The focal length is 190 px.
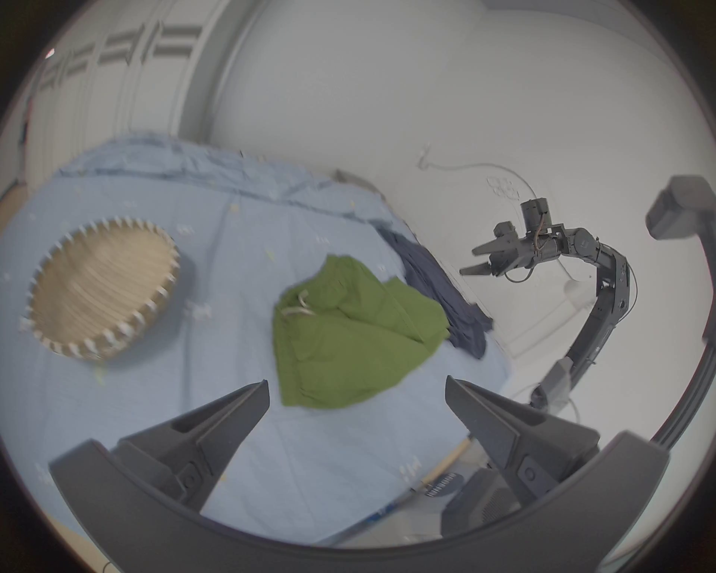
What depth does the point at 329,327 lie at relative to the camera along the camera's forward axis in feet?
1.116

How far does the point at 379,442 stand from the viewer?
10.67 inches

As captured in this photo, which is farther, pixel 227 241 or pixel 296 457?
pixel 227 241

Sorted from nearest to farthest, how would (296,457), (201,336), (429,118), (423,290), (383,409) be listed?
1. (296,457)
2. (201,336)
3. (383,409)
4. (423,290)
5. (429,118)

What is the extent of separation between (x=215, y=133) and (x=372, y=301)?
5.753 ft

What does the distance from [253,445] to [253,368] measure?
0.372ft

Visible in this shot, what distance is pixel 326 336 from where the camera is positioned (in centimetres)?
32.9

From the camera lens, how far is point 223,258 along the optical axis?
37.0 cm

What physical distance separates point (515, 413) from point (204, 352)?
347 millimetres

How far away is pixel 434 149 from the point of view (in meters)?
1.139

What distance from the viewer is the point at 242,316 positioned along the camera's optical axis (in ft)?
1.024

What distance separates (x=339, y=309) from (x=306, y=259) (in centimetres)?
19.3

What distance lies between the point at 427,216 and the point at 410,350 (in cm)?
103.9

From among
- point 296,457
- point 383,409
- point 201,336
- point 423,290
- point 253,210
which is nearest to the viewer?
point 296,457

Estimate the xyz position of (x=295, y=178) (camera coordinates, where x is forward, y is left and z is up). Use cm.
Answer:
(75.8, 27.0, 47.3)

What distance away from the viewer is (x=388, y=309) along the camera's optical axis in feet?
1.468

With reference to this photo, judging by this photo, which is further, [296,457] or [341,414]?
[341,414]

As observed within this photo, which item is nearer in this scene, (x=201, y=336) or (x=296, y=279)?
(x=201, y=336)

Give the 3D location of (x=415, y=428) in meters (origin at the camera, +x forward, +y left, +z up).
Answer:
(0.318, -0.113, -0.276)

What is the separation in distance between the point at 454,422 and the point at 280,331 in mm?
430

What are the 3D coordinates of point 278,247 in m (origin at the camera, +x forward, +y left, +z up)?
(0.488, 0.210, 0.106)

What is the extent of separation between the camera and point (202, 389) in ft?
0.664

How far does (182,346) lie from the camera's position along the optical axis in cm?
21.9
